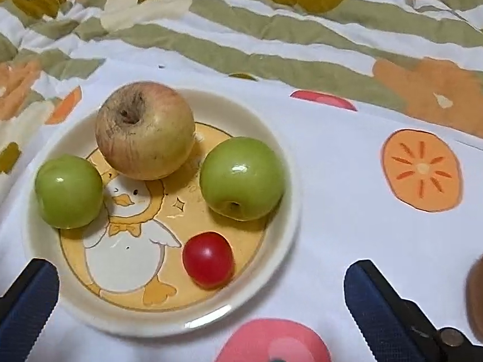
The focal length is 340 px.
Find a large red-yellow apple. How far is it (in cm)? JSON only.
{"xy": [146, 123], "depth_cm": 21.7}
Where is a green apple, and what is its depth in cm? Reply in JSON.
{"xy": [242, 173], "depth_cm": 20.3}
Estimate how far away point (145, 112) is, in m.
0.221
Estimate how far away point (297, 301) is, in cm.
20.1
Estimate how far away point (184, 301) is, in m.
0.204
